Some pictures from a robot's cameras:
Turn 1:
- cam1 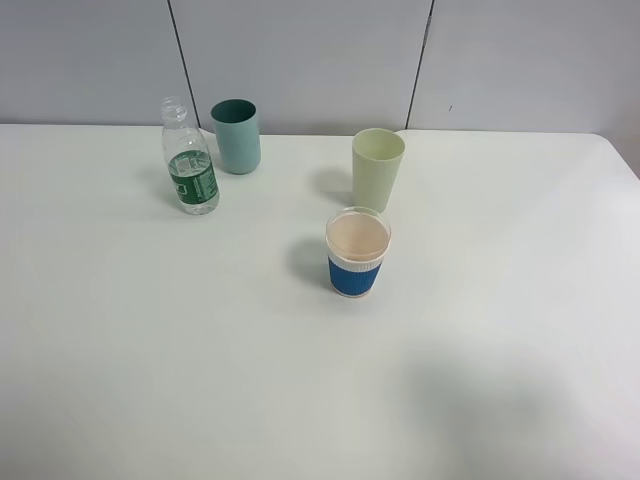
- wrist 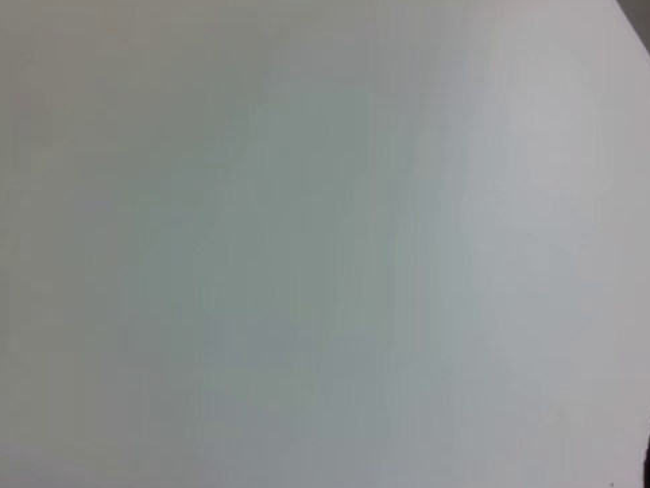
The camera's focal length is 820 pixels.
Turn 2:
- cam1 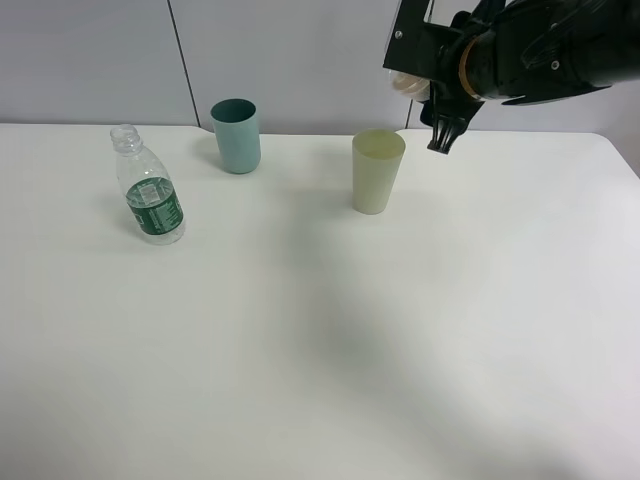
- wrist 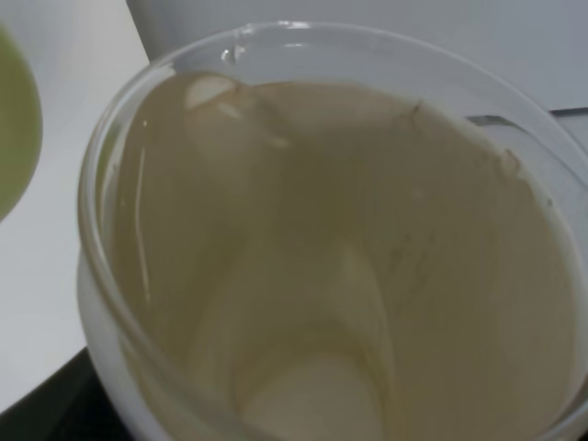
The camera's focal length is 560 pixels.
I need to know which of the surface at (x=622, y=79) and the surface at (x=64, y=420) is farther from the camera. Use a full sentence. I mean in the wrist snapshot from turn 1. When the surface at (x=622, y=79) and the surface at (x=64, y=420) are compared by camera distance, the farther is the surface at (x=622, y=79).
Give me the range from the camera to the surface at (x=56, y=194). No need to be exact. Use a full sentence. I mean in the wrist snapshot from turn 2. The camera is separated from the surface at (x=56, y=194) by 27 centimeters.
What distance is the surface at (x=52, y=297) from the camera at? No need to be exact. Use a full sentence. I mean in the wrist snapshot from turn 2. Looking through the camera, the surface at (x=52, y=297) is about 27 centimeters away.
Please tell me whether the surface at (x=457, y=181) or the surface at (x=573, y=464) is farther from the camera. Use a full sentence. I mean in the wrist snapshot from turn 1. Seen from the camera, of the surface at (x=457, y=181) and the surface at (x=573, y=464) the further one is the surface at (x=457, y=181).
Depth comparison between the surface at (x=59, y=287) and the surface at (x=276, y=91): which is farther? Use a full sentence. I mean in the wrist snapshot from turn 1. Seen from the camera, of the surface at (x=59, y=287) and the surface at (x=276, y=91) the further one is the surface at (x=276, y=91).
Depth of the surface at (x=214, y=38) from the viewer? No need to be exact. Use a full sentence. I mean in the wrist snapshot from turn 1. The depth of the surface at (x=214, y=38) is 56 centimeters.
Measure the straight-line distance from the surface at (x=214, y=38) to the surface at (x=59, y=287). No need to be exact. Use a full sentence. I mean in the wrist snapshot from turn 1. Going straight from the surface at (x=214, y=38) to the surface at (x=59, y=287) covers 22 centimeters.
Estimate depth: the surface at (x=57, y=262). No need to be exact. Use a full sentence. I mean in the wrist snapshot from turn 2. From where the picture was taken, the surface at (x=57, y=262) is about 27 centimeters away.
